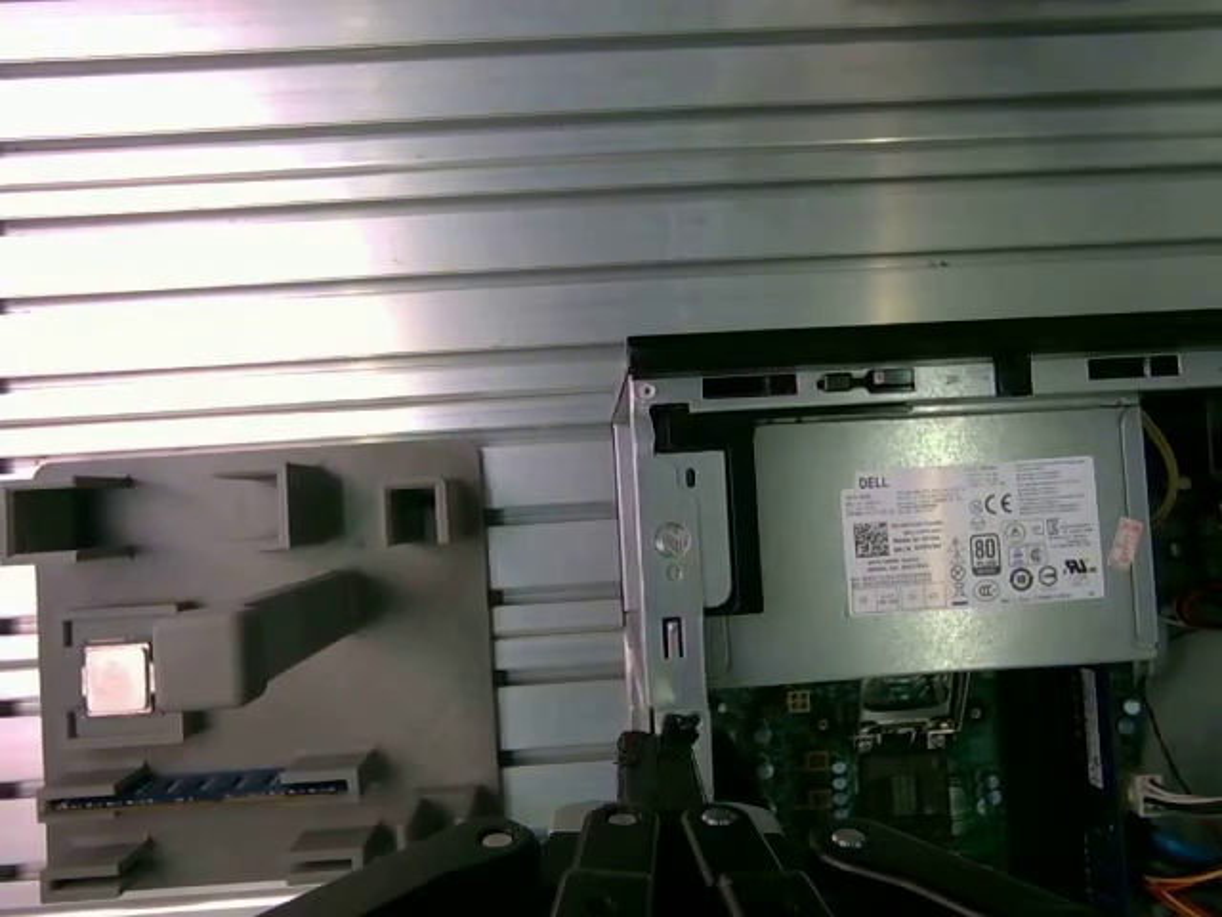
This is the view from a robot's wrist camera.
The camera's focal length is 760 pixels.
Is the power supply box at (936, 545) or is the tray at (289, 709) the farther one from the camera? The tray
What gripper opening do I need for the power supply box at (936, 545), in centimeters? 7.6 cm
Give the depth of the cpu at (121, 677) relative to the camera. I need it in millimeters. 352 mm
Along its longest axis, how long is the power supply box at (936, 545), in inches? 4.4 in
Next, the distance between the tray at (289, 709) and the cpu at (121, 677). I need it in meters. 0.078 m
